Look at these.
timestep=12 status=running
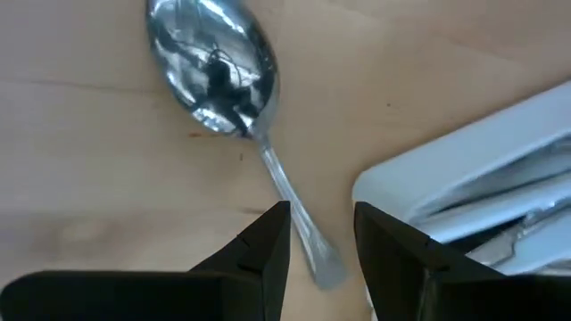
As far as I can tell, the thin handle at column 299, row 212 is 156 millimetres from the camera.
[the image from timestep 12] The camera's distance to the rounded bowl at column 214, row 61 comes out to 107 millimetres.
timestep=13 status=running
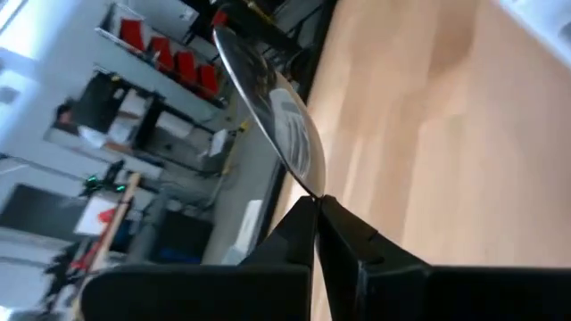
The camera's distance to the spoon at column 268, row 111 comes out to 92 millimetres.
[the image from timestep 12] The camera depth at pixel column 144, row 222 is 129 millimetres.
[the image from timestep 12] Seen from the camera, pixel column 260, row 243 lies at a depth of 70 millimetres.
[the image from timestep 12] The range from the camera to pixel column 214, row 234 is 145 millimetres.
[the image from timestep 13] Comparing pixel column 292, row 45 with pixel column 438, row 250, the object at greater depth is pixel column 292, row 45.
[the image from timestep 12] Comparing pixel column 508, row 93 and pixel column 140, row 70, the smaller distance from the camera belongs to pixel column 140, row 70.
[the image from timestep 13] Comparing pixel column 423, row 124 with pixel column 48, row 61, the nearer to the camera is pixel column 423, row 124.
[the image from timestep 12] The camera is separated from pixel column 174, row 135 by 119 millimetres.
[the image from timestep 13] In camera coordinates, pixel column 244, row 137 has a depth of 3463 millimetres.
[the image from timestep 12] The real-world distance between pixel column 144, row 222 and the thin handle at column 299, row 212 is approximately 76 millimetres.
